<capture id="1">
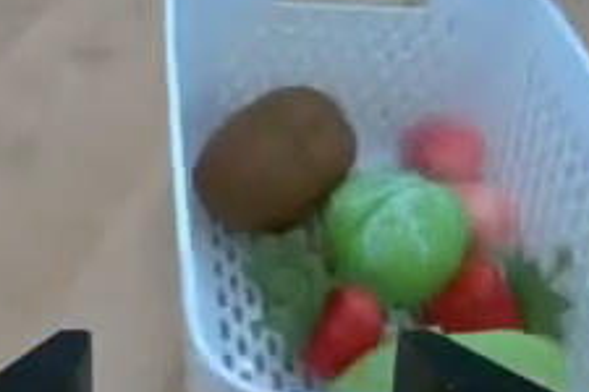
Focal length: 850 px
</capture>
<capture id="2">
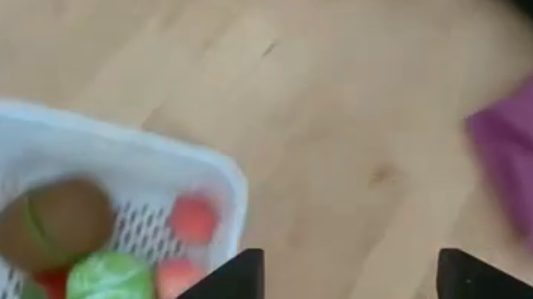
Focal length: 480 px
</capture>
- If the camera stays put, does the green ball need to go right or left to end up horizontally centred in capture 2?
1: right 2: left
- 1
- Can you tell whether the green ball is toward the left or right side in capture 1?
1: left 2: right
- 2
